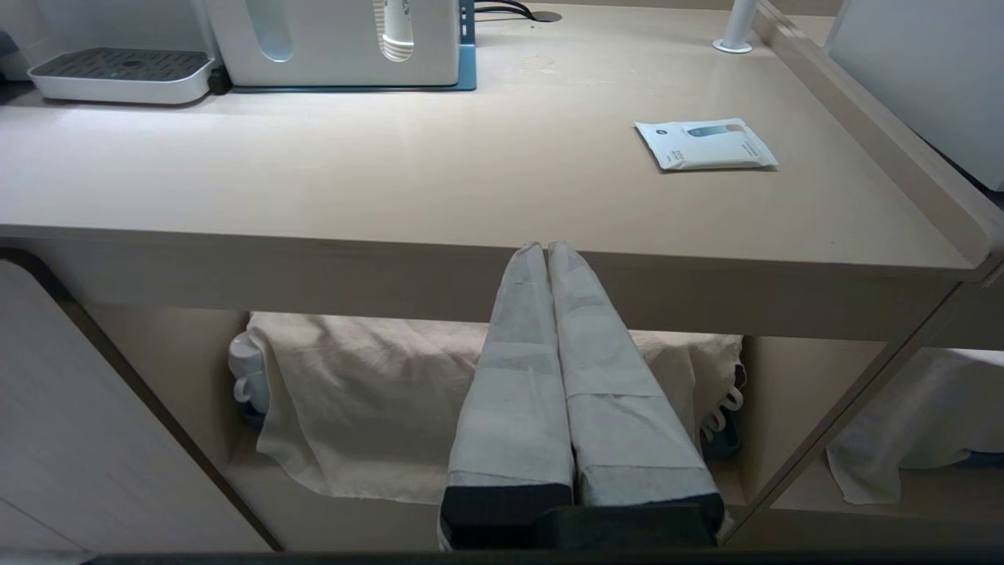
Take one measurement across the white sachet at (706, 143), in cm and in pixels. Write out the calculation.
Real size: about 11.9 cm
Edge pixels: (648, 145), (762, 142)
Apparent size = sqrt((762 - 648)^2 + (145 - 142)^2) = 114 px
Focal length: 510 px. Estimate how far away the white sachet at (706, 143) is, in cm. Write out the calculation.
Distance = focal length * real size / apparent size = 510 * 11.9 / 114 = 53.2 cm
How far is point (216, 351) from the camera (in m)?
0.726
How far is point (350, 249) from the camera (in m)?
0.427
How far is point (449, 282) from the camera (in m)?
0.445
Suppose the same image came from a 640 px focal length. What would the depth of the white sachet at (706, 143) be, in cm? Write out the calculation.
Distance = focal length * real size / apparent size = 640 * 11.9 / 114 = 66.8 cm
